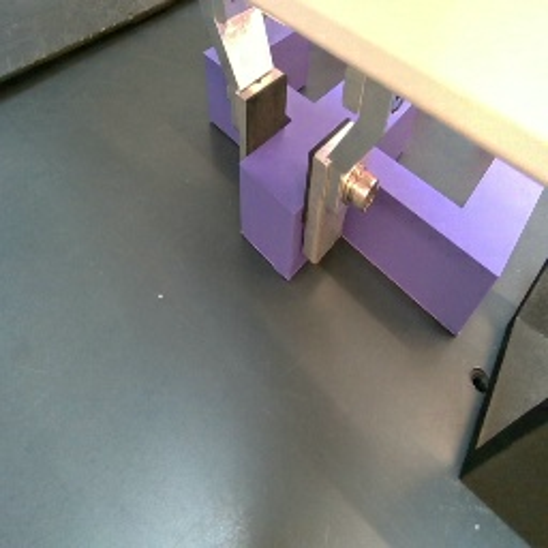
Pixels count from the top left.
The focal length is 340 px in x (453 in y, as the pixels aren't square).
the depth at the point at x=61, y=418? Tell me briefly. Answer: Approximately 115 millimeters.
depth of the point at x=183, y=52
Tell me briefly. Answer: Roughly 233 millimeters.
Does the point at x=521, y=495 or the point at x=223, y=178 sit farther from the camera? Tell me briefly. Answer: The point at x=223, y=178, it's more distant.
